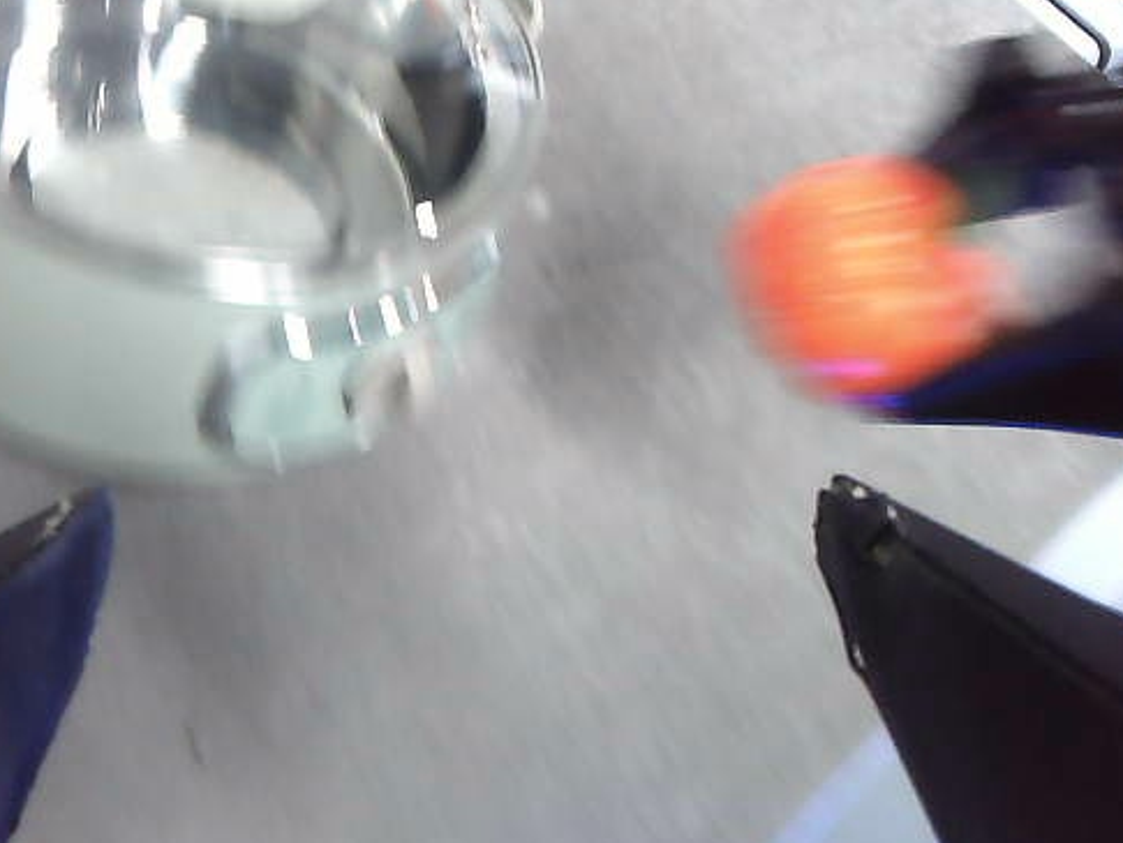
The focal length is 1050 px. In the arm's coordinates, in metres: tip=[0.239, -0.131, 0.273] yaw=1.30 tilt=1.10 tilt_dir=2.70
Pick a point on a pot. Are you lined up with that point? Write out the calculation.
Pot: at (61, 303)
Spot straight below the gripper: below the image
Gap right in the image: about -0.082 m
Gap up in the image: about 0.140 m
Image right, in the arm's axes = (cos(yaw), sin(yaw)) = (cos(1.30), sin(1.30)) = (0.267, 0.964)
Image up, in the arm's axes = (-sin(yaw), cos(yaw)) = (-0.964, 0.267)
Move = gap right * image right + gap up * image up = -0.082 * (0.267, 0.964) + 0.140 * (-0.964, 0.267) = (-0.157, -0.042) m
New position = tip + move = (0.239, -0.131) + (-0.157, -0.042) = (0.082, -0.173) m
Distance to move = sqrt((-0.157)^2 + (-0.042)^2) = 0.163 m
Lined up (within 0.02 m)? 0.163 >= 0.02, so no
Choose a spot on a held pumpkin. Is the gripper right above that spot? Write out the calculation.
Held pumpkin: at (863, 278)
Spot straight below the gripper: below the image
Gap right in the image: about 0.129 m
Gap up in the image: about 0.124 m
Image right, in the arm's axes = (cos(yaw), sin(yaw)) = (cos(1.30), sin(1.30)) = (0.267, 0.964)
Image up, in the arm's axes = (-sin(yaw), cos(yaw)) = (-0.964, 0.267)
Move = gap right * image right + gap up * image up = 0.129 * (0.267, 0.964) + 0.124 * (-0.964, 0.267) = (-0.085, 0.157) m
New position = tip + move = (0.239, -0.131) + (-0.085, 0.157) = (0.154, 0.026) m
Distance to move = sqrt((-0.085)^2 + 0.157^2) = 0.179 m
Lined up (within 0.02 m)? 0.179 >= 0.02, so no
